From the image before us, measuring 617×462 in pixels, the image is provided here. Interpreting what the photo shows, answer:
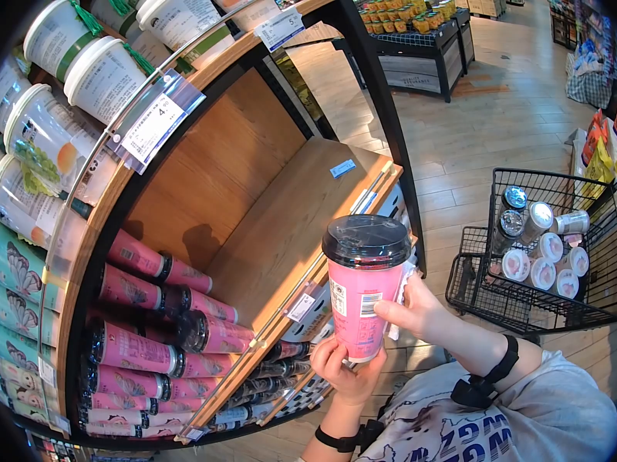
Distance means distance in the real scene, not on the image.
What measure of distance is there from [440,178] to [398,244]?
1.86 m

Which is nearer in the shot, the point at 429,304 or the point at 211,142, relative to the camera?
the point at 429,304

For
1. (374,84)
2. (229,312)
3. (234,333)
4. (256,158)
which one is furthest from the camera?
(256,158)

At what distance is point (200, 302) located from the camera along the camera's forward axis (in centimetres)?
46.8

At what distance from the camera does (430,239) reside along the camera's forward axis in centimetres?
151.8

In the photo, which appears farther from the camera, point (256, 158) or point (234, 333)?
point (256, 158)

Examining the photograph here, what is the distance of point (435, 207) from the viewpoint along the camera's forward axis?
1616 millimetres

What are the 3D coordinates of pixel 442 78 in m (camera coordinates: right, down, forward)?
(1.420, -1.684, 1.880)

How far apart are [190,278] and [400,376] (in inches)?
51.23

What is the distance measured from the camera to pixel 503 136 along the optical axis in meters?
1.61

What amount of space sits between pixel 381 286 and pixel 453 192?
5.841 ft

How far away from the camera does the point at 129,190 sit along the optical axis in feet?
0.78

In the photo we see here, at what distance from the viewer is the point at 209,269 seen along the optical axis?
714 millimetres

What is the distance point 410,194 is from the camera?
66.7 centimetres

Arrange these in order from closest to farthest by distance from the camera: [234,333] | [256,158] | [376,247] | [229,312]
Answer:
1. [376,247]
2. [234,333]
3. [229,312]
4. [256,158]

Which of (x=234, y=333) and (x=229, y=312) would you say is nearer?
(x=234, y=333)

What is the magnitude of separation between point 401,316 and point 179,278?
0.57 metres

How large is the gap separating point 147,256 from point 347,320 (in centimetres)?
51.1

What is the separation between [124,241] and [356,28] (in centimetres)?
64.9

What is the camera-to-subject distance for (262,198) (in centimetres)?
72.3

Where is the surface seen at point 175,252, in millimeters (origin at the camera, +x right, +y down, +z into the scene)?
(-402, 63, 636)

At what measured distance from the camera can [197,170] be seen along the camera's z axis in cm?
57.8

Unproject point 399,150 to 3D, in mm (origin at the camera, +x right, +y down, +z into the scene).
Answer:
(213, -191, 506)
